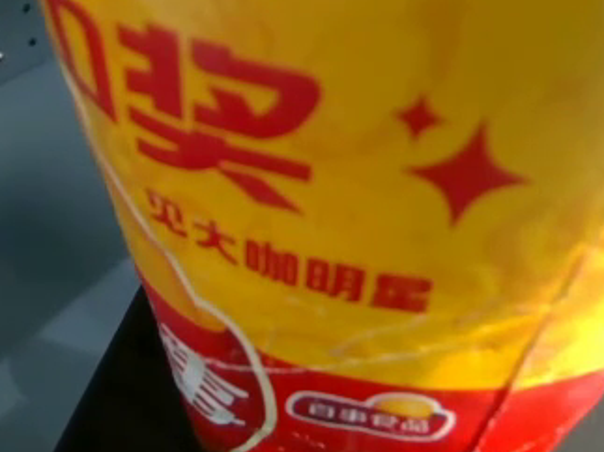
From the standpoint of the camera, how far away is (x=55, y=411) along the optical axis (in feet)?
0.881

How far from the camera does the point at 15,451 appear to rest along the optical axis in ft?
0.836

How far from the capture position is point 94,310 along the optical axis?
0.997ft

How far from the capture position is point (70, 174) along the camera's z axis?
357mm

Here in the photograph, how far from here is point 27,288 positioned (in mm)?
304

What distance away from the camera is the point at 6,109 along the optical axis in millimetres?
379

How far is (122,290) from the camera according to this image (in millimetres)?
316
